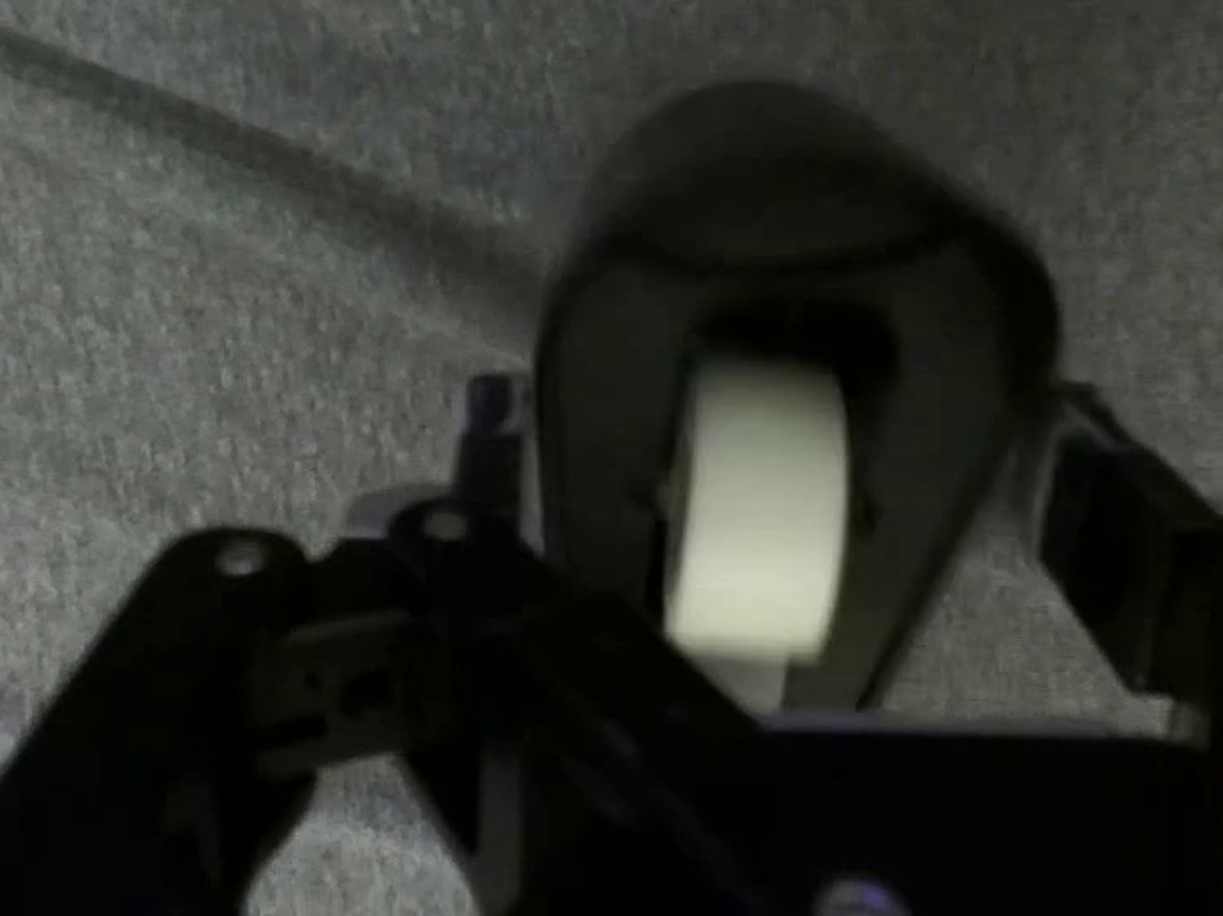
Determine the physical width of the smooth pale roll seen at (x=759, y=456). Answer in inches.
0.9 inches.
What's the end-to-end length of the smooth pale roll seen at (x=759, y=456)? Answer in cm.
3.8 centimeters.
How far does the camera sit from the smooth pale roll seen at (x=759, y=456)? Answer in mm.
156 millimeters.
